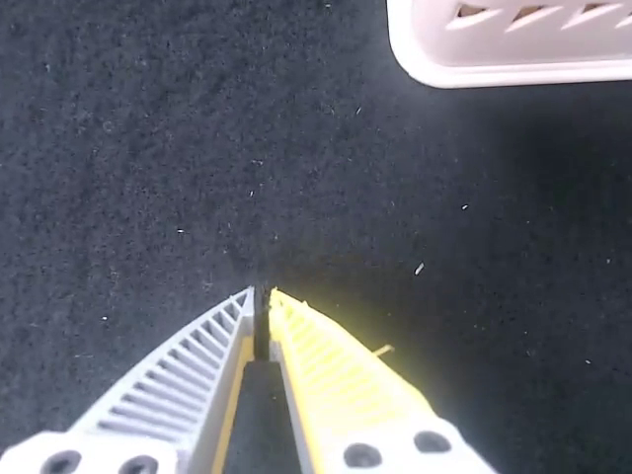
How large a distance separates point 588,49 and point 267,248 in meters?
0.128

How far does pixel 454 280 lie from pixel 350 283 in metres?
0.035

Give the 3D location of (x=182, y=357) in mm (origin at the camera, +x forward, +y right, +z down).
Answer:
(97, -26, 27)

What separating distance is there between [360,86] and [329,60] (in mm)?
15

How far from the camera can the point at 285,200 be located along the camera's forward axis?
15.7 centimetres

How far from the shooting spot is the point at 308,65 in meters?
0.164

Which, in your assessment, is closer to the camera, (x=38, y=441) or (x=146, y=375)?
(x=38, y=441)

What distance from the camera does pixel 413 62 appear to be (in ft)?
0.539

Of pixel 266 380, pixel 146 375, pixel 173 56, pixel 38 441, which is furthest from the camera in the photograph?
pixel 173 56

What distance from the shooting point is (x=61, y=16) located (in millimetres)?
170

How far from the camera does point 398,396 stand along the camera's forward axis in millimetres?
86

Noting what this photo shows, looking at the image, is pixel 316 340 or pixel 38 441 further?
pixel 316 340

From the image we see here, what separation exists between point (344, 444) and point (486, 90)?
13.4 cm

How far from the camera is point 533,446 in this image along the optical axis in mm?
142

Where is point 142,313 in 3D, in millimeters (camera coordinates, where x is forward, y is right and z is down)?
(147, -53, 27)

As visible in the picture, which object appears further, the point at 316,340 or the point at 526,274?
the point at 526,274

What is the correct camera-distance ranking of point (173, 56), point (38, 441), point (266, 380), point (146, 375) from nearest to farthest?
1. point (38, 441)
2. point (146, 375)
3. point (266, 380)
4. point (173, 56)

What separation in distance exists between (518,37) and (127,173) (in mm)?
139

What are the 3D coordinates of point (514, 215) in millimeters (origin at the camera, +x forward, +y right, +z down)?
(154, 71, -5)

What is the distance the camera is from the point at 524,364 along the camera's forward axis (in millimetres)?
146

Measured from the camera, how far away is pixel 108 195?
6.15 inches

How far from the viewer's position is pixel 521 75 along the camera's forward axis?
16.1 centimetres

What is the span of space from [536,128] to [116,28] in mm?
157
